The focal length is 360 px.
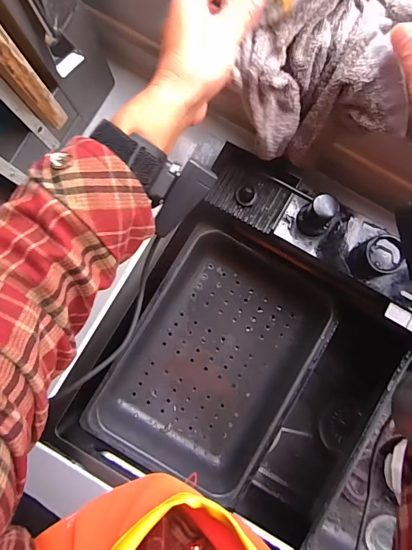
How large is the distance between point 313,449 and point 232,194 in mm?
494

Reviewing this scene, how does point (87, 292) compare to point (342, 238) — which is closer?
point (87, 292)

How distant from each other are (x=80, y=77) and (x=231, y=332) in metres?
0.424

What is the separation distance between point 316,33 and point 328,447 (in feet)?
2.151

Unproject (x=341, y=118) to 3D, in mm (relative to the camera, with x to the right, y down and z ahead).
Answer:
(136, -157, 361)

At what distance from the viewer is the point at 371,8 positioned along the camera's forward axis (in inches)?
12.01

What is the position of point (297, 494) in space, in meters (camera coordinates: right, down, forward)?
(0.162, 0.387, 0.637)

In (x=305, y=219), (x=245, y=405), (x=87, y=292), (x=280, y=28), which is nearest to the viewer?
(x=87, y=292)

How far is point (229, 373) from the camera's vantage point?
0.606m

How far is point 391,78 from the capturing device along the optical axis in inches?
12.15

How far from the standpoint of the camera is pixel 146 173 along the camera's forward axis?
0.870 ft

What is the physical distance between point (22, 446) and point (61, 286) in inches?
4.02

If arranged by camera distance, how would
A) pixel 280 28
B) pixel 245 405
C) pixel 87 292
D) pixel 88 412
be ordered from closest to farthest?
pixel 87 292
pixel 280 28
pixel 88 412
pixel 245 405

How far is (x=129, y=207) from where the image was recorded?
266 millimetres

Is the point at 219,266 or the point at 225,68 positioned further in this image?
the point at 219,266

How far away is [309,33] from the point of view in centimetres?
30.4

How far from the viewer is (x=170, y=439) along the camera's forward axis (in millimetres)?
583

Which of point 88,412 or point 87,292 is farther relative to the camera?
point 88,412

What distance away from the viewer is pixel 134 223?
0.278 meters

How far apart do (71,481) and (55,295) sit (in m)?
0.320

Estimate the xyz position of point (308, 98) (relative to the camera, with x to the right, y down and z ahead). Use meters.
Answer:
(0.100, -0.173, 0.353)

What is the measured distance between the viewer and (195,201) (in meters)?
0.305

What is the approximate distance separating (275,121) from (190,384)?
0.427 m
